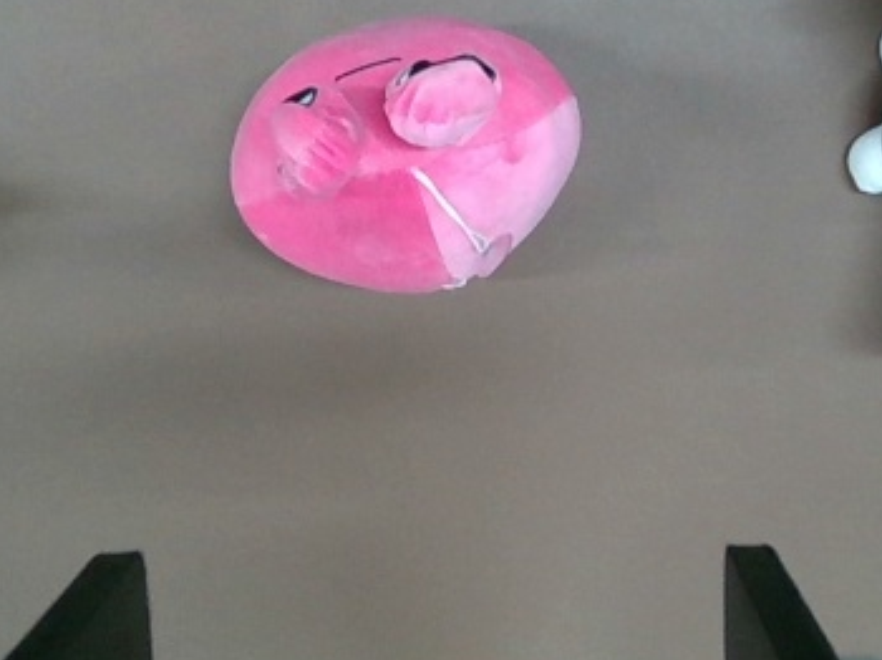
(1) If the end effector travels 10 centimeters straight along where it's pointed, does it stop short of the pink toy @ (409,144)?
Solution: yes
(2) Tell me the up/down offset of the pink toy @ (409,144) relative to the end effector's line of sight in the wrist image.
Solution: up by 5.6 centimeters
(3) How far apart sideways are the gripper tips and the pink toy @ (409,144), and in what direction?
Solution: left by 2.9 centimeters
